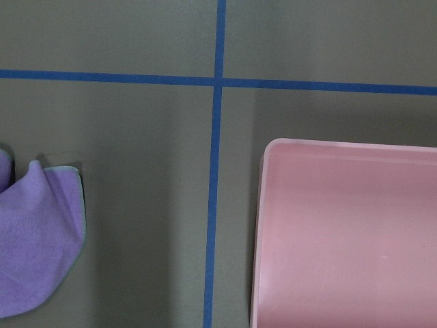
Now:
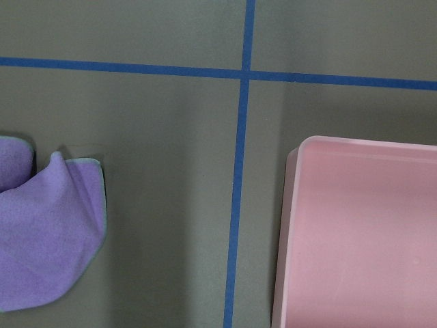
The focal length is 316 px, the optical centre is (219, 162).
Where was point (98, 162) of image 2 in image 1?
[76, 169]
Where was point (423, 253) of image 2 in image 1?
[391, 249]
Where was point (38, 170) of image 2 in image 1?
[17, 179]
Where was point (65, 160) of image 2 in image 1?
[43, 169]
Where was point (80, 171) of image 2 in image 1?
[59, 178]
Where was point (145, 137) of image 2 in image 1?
[123, 144]
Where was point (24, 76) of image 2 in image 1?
[2, 87]
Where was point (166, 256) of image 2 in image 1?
[146, 260]
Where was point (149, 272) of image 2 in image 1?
[129, 277]
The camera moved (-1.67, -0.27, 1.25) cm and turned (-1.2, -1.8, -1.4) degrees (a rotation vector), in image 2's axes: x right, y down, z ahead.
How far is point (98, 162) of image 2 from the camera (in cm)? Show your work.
Match in image 1: (76, 169)
Lens distortion: small
Corrected for the turn = (76, 169) rotated by (1.2, 1.8, 1.4) degrees = (88, 159)
Parallax in x = 88 - 98 = -10 px
Pixels from centre = 88 - 219 = -131 px
Depth = (focal length * move right - pixels from centre * move ahead) / parallax = (316 * (-1.67) - (-131) * 1.25) / (-10) = (-527.72 - (-163.75)) / (-10) = -363.97 / (-10) = 36.4 cm
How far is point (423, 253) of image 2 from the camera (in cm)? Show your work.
Match in image 1: (391, 249)
Lens distortion: small
Corrected for the turn = (391, 249) rotated by (1.2, 1.8, 1.4) degrees = (401, 248)
Parallax in x = 401 - 423 = -22 px
Pixels from centre = 401 - 219 = 182 px
Depth = (focal length * move right - pixels from centre * move ahead) / parallax = (316 * (-1.67) - 182 * 1.25) / (-22) = (-527.72 - 227.5) / (-22) = -755.22 / (-22) = 34.3 cm
